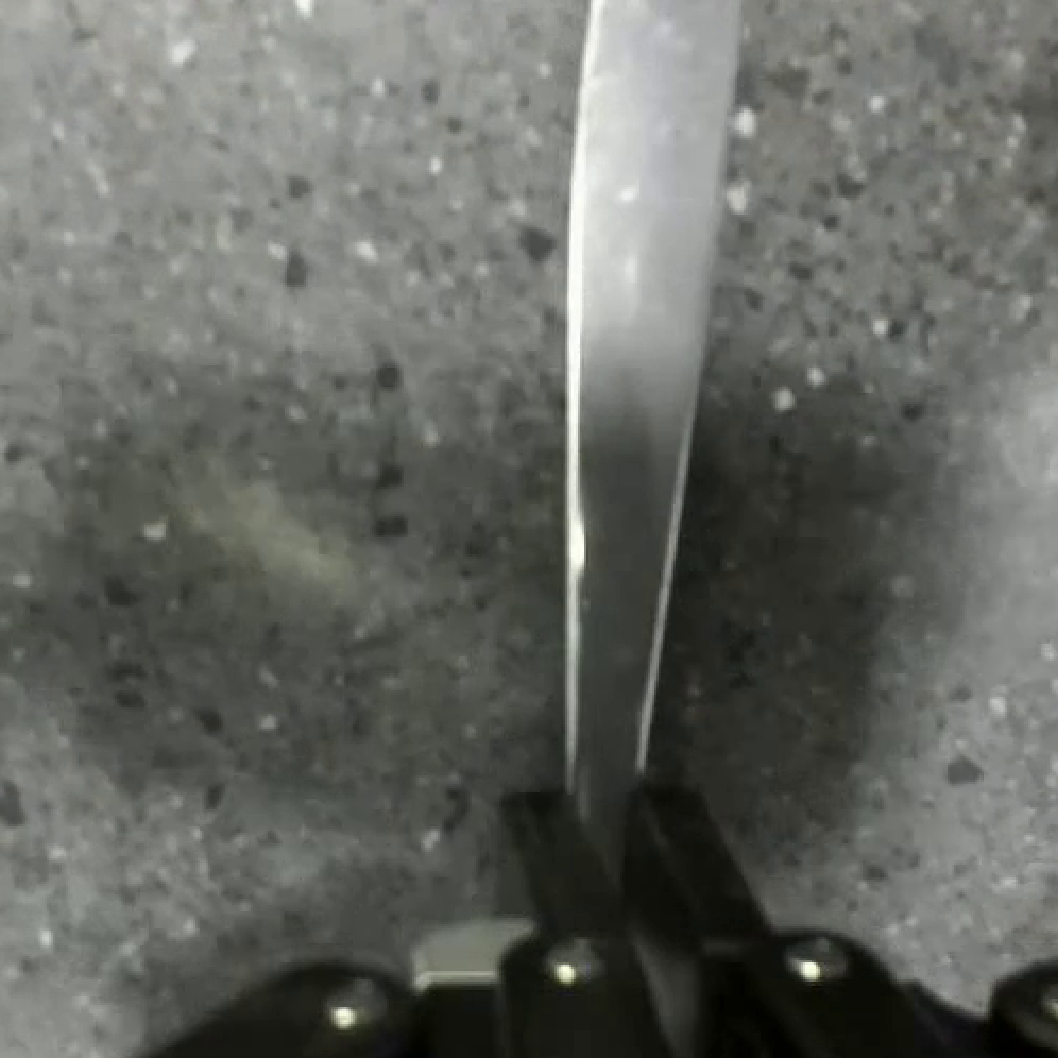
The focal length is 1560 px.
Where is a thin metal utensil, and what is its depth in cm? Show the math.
Position in the image: (655, 94)
Edge pixels: (568, 407), (693, 420)
Size in pixels = √((693 - 568)² + (420 - 407)²) = 126 px
Actual size ≈ 1.3 cm
Distance from the camera = focal length × actual size / size in pixels = 1560 × 1.3 / 126 = 16.1 cm
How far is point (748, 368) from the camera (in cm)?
15.9
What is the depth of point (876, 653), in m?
0.169
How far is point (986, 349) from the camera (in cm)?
15.7
